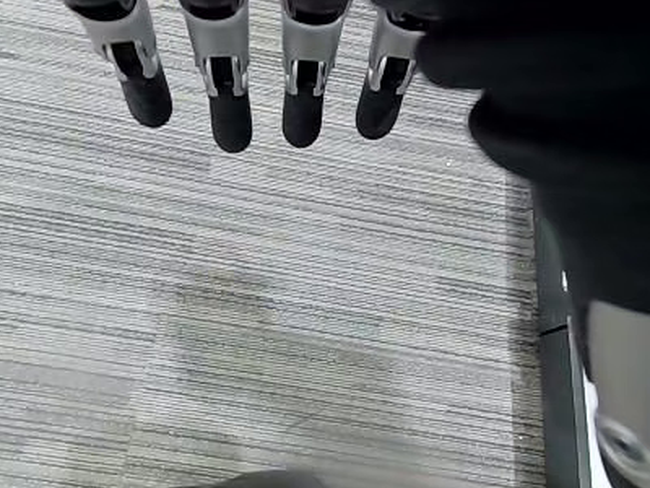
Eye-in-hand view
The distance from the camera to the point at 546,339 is 569 mm.
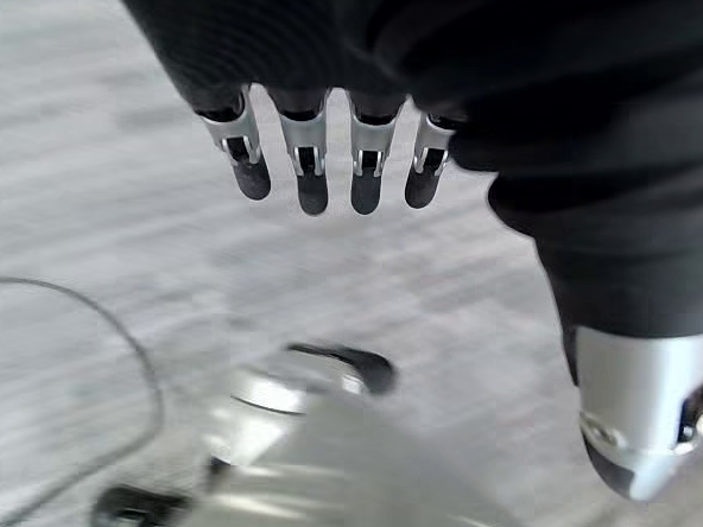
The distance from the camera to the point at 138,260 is 513 mm.
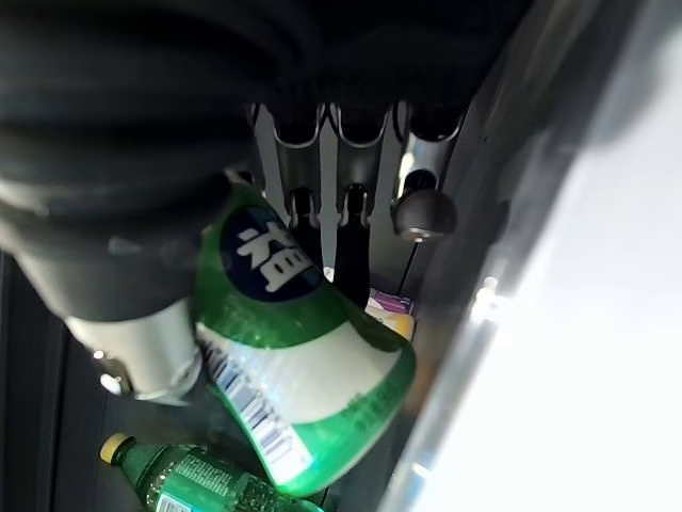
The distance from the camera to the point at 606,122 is 96 mm.
